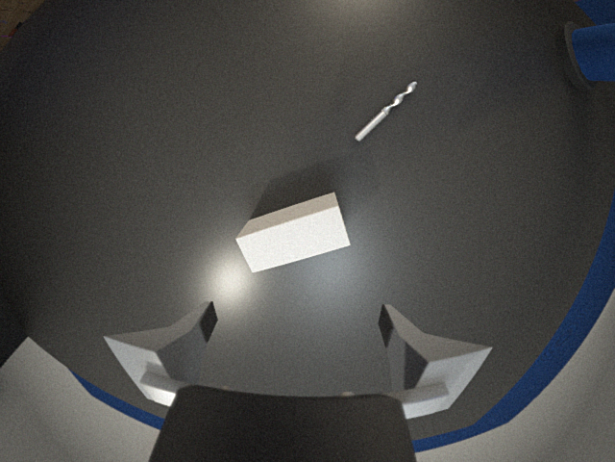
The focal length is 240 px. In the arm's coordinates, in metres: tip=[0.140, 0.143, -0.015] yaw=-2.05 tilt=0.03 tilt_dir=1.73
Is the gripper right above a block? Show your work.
Block: at (293, 233)
Spot straight below the gripper: (303, 254)
Offset right in the image ≈ -0.006 m
Offset up in the image ≈ 0.016 m
Image right, in the arm's axes = (cos(yaw), sin(yaw)) = (cos(-2.05), sin(-2.05)) = (-0.461, -0.887)
Image up, in the arm's axes = (-sin(yaw), cos(yaw)) = (0.887, -0.461)
Move = offset right * image right + offset up * image up = -0.006 * (-0.461, -0.887) + 0.016 * (0.887, -0.461) = (0.017, -0.002) m
Goal = tip + move = (0.140, 0.143) + (0.017, -0.002) = (0.157, 0.141) m
Length of the move = sqrt(0.017^2 + (-0.002)^2) = 0.017 m
Lined up (within 0.02 m)? 0.017 < 0.02, so yes
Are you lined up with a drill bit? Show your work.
Drill bit: at (383, 113)
Spot straight below the gripper: (303, 254)
Offset right in the image ≈ 0.059 m
Offset up in the image ≈ 0.101 m
Image right, in the arm's axes = (cos(yaw), sin(yaw)) = (cos(-2.05), sin(-2.05)) = (-0.461, -0.887)
Image up, in the arm's axes = (-sin(yaw), cos(yaw)) = (0.887, -0.461)
Move = offset right * image right + offset up * image up = 0.059 * (-0.461, -0.887) + 0.101 * (0.887, -0.461) = (0.062, -0.099) m
Goal = tip + move = (0.140, 0.143) + (0.062, -0.099) = (0.202, 0.044) m
Length of the move = sqrt(0.062^2 + (-0.099)^2) = 0.117 m
Lined up (within 0.02 m)? 0.117 >= 0.02, so no
